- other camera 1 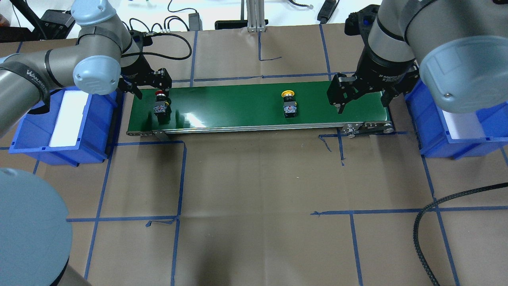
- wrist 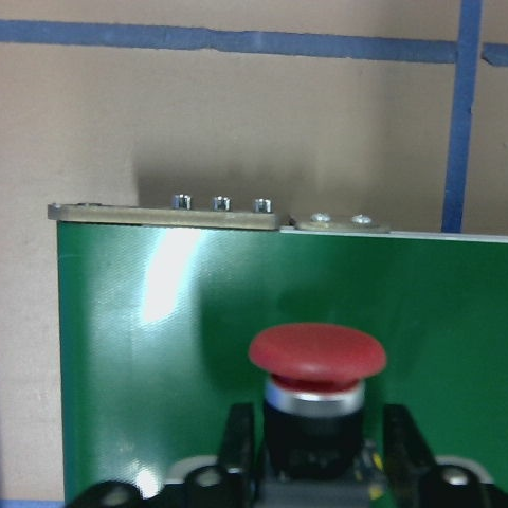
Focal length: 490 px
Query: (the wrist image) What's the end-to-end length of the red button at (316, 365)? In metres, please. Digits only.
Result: 0.041
